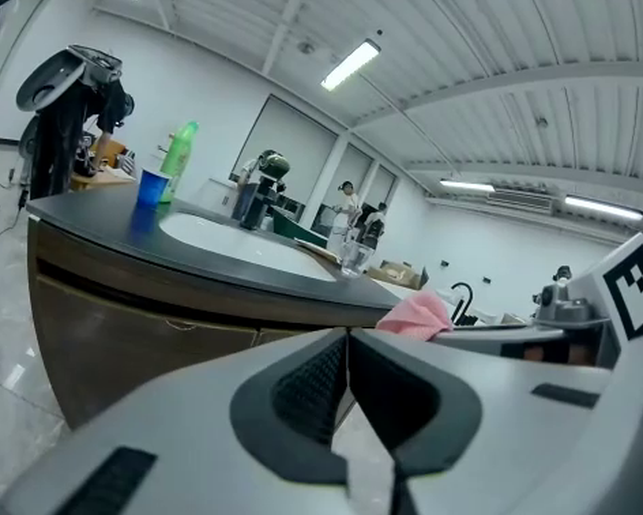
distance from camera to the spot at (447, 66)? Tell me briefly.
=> Roughly 4.5 ft.
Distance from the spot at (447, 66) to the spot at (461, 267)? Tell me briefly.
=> Roughly 12.5 ft.
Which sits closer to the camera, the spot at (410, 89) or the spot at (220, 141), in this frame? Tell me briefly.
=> The spot at (410, 89) is closer.
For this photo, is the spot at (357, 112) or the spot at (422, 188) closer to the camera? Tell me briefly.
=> It's the spot at (357, 112).
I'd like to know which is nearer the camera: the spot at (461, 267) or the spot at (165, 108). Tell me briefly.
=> Going with the spot at (165, 108).
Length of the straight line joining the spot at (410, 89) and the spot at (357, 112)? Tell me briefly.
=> Roughly 4.2 ft in a straight line.
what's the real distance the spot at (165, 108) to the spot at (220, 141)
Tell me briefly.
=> Just about 3.5 ft.
